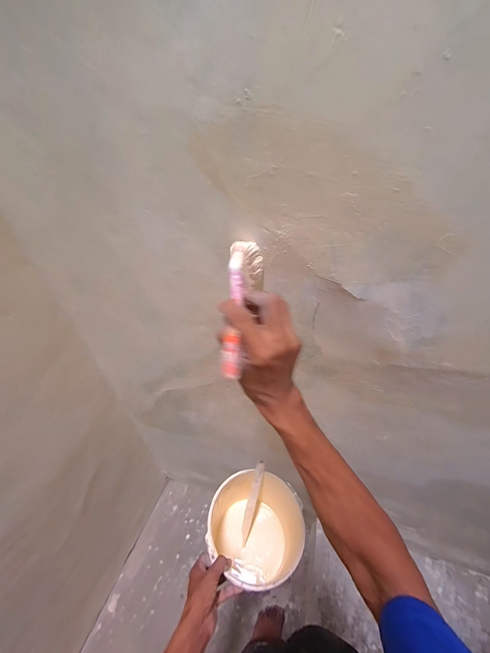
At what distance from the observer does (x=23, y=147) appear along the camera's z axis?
0.370m

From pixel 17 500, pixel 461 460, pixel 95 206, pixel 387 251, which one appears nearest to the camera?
pixel 387 251

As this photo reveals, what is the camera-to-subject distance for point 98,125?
32.4cm

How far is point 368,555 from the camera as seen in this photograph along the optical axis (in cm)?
25.9

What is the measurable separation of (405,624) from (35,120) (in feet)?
2.271

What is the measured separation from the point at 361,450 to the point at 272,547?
346mm

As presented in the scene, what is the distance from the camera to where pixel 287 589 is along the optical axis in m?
1.078

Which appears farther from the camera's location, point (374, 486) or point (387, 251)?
point (374, 486)

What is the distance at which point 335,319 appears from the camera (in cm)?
38.6

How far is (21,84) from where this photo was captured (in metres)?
0.319

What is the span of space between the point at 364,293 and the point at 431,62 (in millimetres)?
218

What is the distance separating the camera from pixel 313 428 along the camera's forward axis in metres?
0.293

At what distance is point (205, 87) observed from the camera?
25.3 centimetres

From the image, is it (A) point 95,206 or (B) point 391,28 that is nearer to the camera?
(B) point 391,28

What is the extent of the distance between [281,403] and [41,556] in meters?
0.960

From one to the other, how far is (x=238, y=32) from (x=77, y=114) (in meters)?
0.232

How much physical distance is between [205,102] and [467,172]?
26.8cm

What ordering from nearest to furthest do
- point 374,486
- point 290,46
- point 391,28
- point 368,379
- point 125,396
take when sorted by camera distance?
point 391,28, point 290,46, point 368,379, point 374,486, point 125,396

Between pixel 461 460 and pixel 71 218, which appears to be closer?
pixel 71 218

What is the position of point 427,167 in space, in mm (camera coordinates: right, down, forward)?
(177, -154, 245)

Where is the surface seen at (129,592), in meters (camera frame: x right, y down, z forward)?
(-0.507, 1.166, 1.103)

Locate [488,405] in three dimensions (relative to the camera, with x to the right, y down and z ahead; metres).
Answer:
(0.414, 0.134, 0.429)

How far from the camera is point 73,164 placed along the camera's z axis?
367mm
